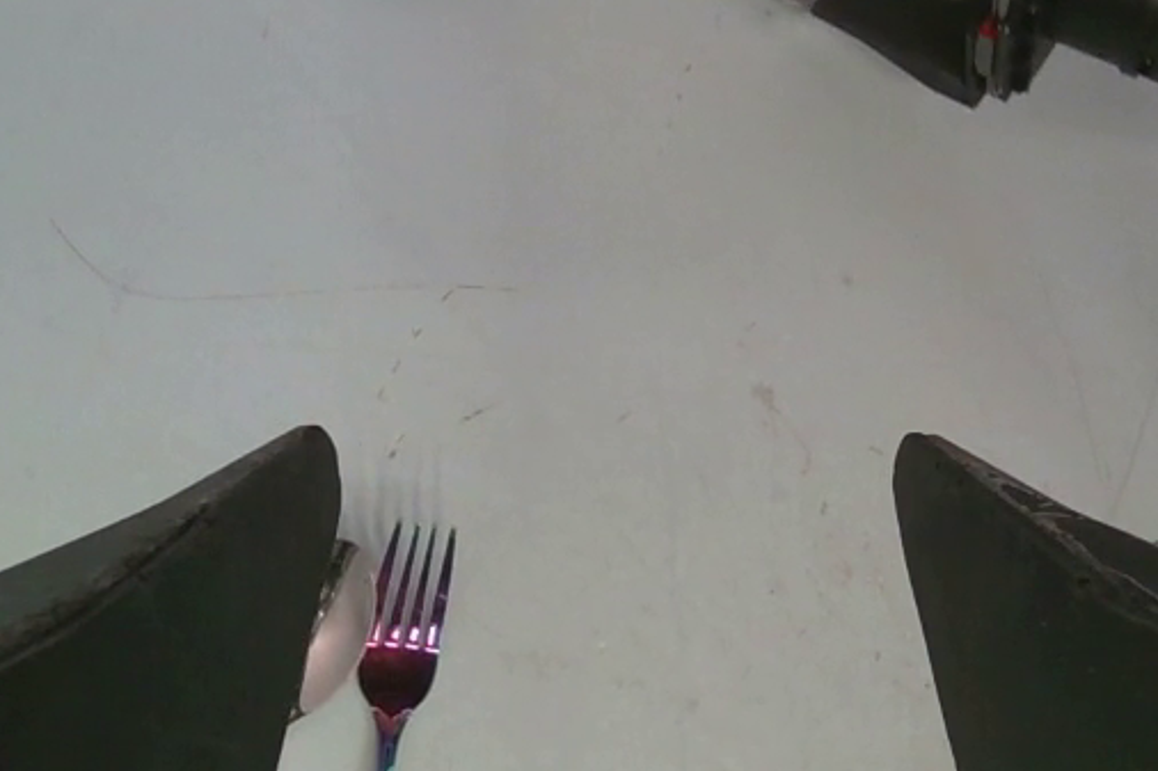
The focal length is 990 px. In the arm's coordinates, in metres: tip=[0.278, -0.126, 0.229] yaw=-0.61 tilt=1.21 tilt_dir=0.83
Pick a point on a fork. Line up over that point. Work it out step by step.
Fork: at (401, 650)
Going straight down, the gripper lands at: (411, 569)
Gap right in the image: about -0.002 m
Gap up in the image: about -0.028 m
Image right, in the arm's axes = (cos(yaw), sin(yaw)) = (cos(-0.61), sin(-0.61)) = (0.820, -0.573)
Image up, in the arm's axes = (-sin(yaw), cos(yaw)) = (0.573, 0.820)
Move = gap right * image right + gap up * image up = -0.002 * (0.820, -0.573) + (-0.028) * (0.573, 0.820) = (-0.018, -0.022) m
Goal = tip + move = (0.278, -0.126) + (-0.018, -0.022) = (0.260, -0.148) m
Length of the move = sqrt((-0.018)^2 + (-0.022)^2) = 0.028 m
Lined up already (within 0.02 m)? 0.028 >= 0.02, so no
